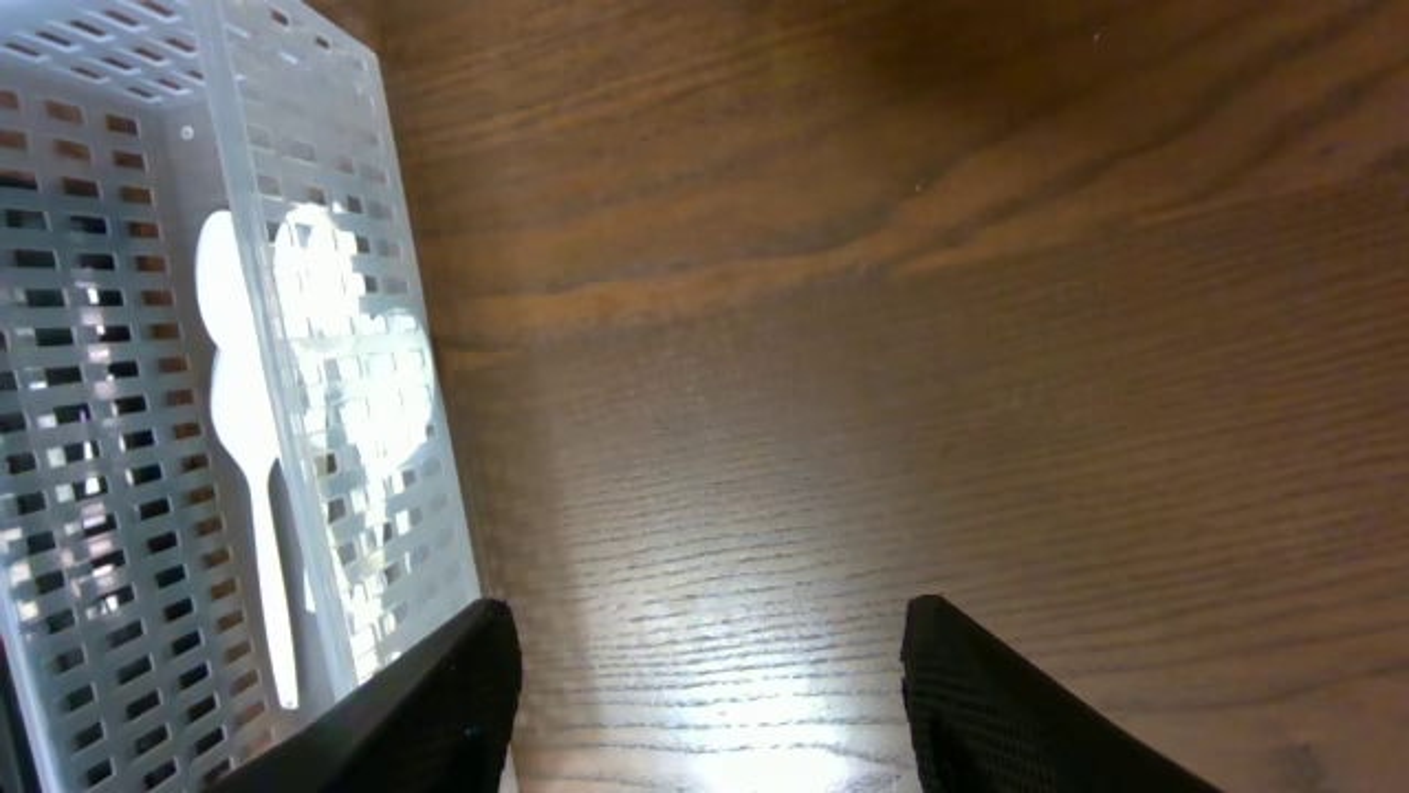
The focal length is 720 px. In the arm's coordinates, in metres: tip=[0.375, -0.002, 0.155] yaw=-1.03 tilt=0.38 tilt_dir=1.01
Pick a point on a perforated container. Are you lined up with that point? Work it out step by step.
Perforated container: pixel (144, 580)
Where the gripper would land: (783, 448)
Offset right in the picture ≈ -0.235 m
Offset up in the picture ≈ -0.051 m
Picture right, in the arm's axes = (cos(yaw), sin(yaw)) = (cos(-1.03), sin(-1.03)) = (0.515, -0.857)
Picture up, in the arm's axes = (-sin(yaw), cos(yaw)) = (0.857, 0.515)
Move = offset right × picture right + offset up × picture up = -0.235 × (0.515, -0.857) + (-0.051) × (0.857, 0.515) = (-0.165, 0.175) m
Target = tip + move = (0.375, -0.002) + (-0.165, 0.175) = (0.210, 0.173) m
Length of the move = √((-0.165)² + 0.175²) = 0.241 m
Lined up (within 0.02 m)? 0.241 ≥ 0.02, so no
